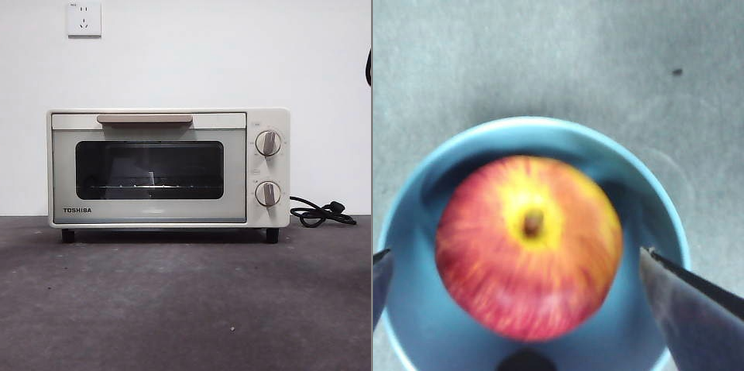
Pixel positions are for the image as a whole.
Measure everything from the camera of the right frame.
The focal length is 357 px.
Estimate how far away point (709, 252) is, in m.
0.19
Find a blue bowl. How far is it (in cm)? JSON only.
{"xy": [419, 214], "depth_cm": 15.9}
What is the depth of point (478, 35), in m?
0.20
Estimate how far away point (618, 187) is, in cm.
15.8
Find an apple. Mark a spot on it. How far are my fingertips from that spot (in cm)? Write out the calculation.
Where the fingertips would meet: pixel (521, 258), depth ≈ 13.4 cm
Apple: pixel (529, 246), depth ≈ 13.1 cm
Forward = object depth - fingertip depth = 13.1 - 13.4 = -0.3 cm
Right of the fingertips ≈ 0.3 cm
Down from the fingertips ≈ -0.5 cm
Straight-line distance = sqrt(forward^2 + right^2 + down^2) = sqrt((-0.3)^2 + 0.3^2 + (-0.5)^2) = 0.7 cm
